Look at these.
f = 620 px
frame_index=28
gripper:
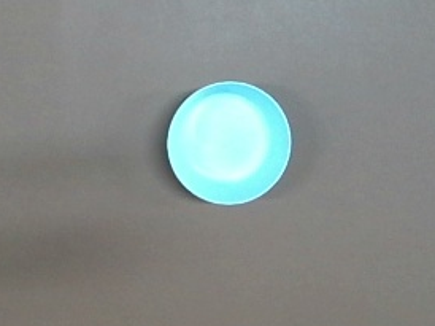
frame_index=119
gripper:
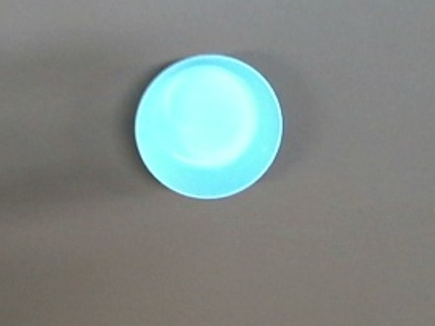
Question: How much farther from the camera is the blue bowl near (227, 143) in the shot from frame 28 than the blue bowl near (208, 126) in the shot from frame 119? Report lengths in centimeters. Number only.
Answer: 9.2

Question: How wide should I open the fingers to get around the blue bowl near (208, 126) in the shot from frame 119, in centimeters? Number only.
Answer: 12.7

